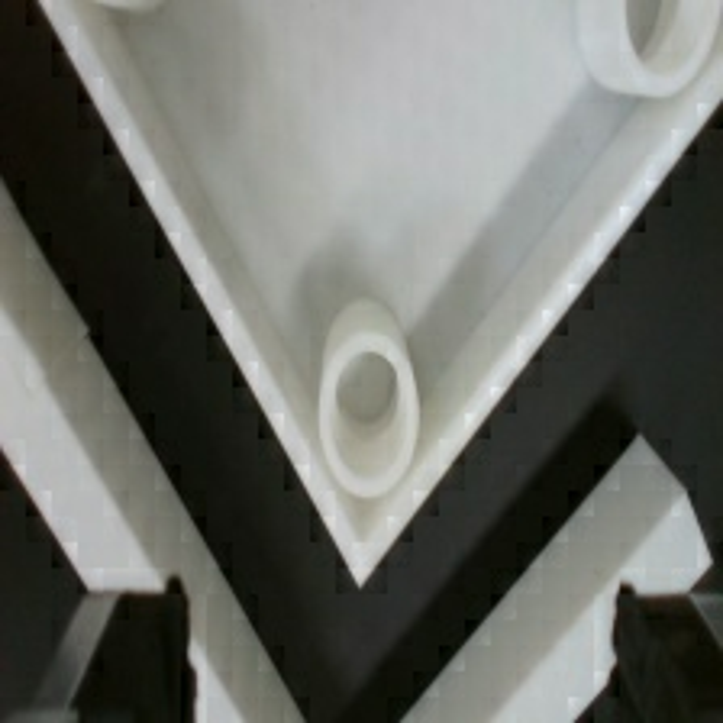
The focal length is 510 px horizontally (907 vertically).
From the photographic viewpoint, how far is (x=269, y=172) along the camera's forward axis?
0.179 metres

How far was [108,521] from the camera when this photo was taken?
0.552 ft

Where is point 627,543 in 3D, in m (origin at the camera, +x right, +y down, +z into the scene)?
(0.093, 0.038, 0.183)

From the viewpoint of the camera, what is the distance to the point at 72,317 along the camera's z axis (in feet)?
0.598

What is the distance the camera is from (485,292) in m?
0.189

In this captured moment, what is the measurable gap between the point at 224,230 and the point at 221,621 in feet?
0.268

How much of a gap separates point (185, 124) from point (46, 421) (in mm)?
70

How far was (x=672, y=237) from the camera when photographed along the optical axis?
0.625 ft

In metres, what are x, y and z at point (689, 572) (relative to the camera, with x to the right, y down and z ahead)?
(0.113, 0.043, 0.180)

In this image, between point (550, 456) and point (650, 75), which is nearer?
point (650, 75)

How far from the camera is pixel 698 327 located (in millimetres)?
197

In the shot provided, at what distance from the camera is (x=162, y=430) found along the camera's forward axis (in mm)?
193

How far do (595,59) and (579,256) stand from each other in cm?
3.9

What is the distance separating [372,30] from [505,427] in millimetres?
97

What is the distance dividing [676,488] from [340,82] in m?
0.142

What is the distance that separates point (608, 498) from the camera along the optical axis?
19.8 centimetres

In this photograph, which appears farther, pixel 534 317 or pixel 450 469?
pixel 450 469

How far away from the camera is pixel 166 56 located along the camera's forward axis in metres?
0.171

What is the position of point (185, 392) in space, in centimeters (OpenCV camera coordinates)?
(-6.8, 0.8, 19.1)
